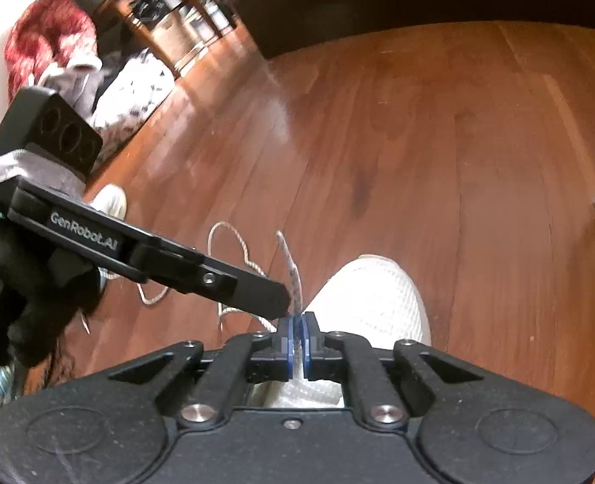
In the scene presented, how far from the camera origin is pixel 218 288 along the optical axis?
0.150 meters

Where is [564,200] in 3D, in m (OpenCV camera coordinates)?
(0.251, -0.040, 0.219)

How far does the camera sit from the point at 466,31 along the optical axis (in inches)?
16.67

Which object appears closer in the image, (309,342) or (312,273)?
(309,342)

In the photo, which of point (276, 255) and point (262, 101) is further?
point (262, 101)

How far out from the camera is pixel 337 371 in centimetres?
9.2

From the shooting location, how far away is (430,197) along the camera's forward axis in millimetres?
290

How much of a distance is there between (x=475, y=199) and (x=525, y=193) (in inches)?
2.10

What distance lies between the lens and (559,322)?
0.583ft

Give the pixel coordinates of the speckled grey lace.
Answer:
(295, 281)

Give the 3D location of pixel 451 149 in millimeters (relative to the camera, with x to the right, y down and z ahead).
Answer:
(167, -100, 309)

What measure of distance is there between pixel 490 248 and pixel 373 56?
41.6 centimetres

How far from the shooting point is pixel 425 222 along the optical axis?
0.916 feet

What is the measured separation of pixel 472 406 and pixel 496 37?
0.592m

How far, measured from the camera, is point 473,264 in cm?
23.8

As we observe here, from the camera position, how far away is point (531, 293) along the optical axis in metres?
0.201

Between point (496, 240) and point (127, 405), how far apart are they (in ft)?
0.920
